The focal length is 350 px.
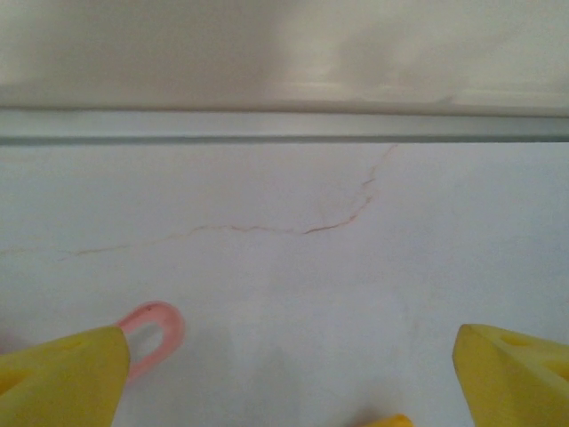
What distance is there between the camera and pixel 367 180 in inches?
10.01

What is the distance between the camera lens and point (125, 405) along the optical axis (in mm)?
175

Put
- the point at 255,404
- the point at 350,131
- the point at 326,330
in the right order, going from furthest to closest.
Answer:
the point at 350,131
the point at 326,330
the point at 255,404

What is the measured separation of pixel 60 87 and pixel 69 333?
0.154 metres

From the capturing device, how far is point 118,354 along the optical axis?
0.082 metres

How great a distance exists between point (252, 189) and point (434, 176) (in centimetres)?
14.2

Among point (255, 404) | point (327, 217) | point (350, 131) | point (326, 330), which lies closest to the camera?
point (255, 404)

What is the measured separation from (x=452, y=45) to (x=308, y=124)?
4.47 inches

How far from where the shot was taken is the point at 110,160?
220 millimetres

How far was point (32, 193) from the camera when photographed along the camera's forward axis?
0.665 feet

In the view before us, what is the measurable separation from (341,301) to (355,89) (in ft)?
0.531

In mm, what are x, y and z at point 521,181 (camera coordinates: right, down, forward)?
(195, -26, 285)

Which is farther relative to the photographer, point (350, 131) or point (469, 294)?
point (350, 131)

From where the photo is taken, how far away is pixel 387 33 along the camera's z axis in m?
0.225

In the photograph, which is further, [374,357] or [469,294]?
[469,294]

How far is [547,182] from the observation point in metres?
0.291

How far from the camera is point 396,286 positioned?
229 millimetres

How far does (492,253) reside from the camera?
253 millimetres

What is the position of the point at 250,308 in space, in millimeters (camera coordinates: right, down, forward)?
(-20, 56, 205)

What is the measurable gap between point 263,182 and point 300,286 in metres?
0.073

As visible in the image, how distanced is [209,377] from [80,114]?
0.607ft

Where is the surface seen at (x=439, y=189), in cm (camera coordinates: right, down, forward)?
(11.8, -1.8, 26.5)

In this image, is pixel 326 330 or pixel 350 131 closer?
pixel 326 330
